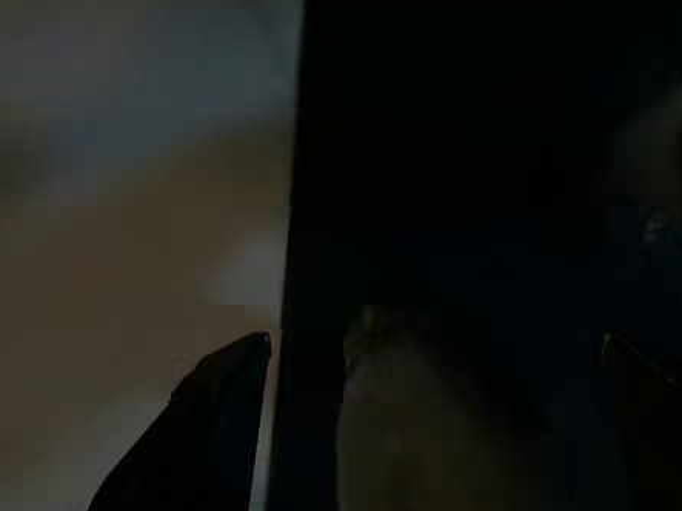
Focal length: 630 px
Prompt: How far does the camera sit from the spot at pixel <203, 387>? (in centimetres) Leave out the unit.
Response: 9.1

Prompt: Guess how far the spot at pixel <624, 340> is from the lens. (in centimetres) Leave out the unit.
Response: 10.2

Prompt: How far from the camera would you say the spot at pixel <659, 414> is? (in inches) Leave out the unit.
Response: 3.4

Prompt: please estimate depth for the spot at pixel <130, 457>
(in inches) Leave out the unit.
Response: 3.2

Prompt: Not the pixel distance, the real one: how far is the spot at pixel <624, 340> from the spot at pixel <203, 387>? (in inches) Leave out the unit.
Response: 2.7

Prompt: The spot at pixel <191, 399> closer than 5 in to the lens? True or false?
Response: true

